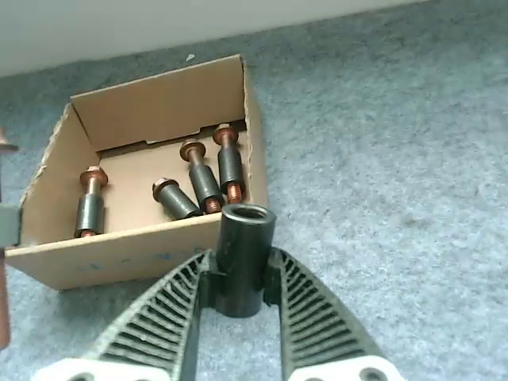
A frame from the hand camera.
> I'd like to know the width of the dark grey cylindrical metal sleeve at column 248, row 225. Answer in meters. Number only.
0.017
> How long is it, the dark grey cylindrical metal sleeve at column 248, row 225? Answer in meters. Number only.
0.037
> In this picture, how far from the camera is the dark grey cylindrical metal sleeve at column 248, row 225? Answer in meters. Number only.
0.108
> Please tell me the depth of the cardboard box as seen from the camera. Answer in meters. Number only.
0.309
